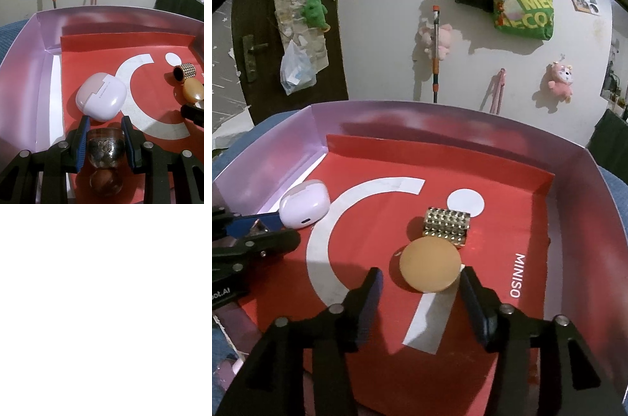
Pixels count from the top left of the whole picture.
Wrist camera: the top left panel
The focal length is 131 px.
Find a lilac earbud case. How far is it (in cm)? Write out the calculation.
Location: (100, 96)
Edges: (81, 86), (121, 107)
Size in the image = √((121 - 81)² + (107 - 86)²) = 45 px
Physical size ≈ 4.6 cm
Depth = focal length × physical size / size in the image = 131 × 4.6 / 45 = 13.4 cm
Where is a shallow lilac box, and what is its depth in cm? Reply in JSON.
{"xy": [21, 78], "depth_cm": 11.0}
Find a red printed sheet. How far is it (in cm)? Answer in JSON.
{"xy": [148, 51], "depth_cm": 20.3}
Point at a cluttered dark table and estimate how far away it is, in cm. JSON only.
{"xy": [201, 4], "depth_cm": 71.2}
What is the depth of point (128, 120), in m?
0.109
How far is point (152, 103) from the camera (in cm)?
14.8
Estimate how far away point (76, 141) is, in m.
0.082
